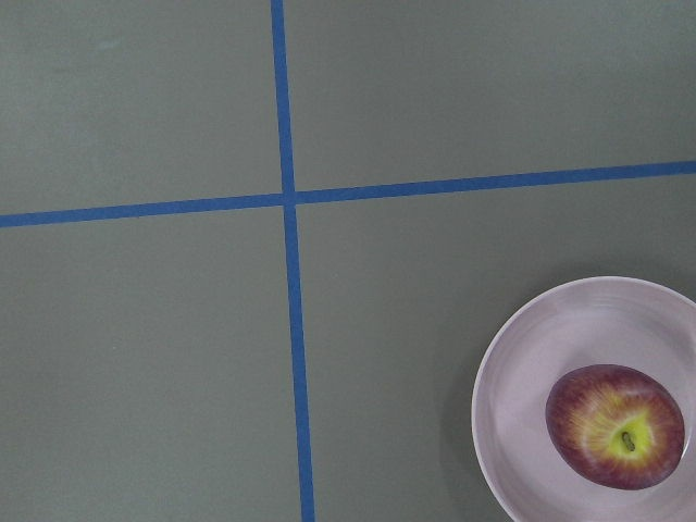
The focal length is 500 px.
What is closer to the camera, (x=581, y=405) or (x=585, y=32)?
(x=581, y=405)

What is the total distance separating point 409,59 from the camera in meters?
0.41

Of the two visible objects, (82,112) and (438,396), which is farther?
(82,112)

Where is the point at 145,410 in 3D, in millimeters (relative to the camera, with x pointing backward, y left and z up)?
(-397, 160, -116)

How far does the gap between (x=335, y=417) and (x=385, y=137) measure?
0.734 feet

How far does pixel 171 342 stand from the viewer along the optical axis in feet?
1.31

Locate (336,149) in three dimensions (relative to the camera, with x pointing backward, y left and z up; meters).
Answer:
(-0.406, 0.009, 0.091)

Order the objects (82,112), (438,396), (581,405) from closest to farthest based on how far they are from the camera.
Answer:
1. (581,405)
2. (438,396)
3. (82,112)

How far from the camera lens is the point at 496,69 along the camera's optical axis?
1.327 feet

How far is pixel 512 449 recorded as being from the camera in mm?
375

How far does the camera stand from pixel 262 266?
0.40 meters

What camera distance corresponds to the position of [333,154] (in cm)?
40.6

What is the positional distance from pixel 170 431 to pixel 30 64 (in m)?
0.33

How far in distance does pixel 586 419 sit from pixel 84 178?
0.41m

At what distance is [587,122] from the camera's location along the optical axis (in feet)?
1.30

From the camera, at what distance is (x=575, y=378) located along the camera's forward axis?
1.103 ft

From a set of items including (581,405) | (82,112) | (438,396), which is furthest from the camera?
(82,112)

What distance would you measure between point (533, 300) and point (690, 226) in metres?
0.14

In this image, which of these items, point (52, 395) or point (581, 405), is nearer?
point (581, 405)

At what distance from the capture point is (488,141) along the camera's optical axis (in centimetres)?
40.0

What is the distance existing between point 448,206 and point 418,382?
0.457 feet

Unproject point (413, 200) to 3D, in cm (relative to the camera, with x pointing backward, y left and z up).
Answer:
(-40.0, -5.2, 5.0)

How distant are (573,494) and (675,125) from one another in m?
0.29
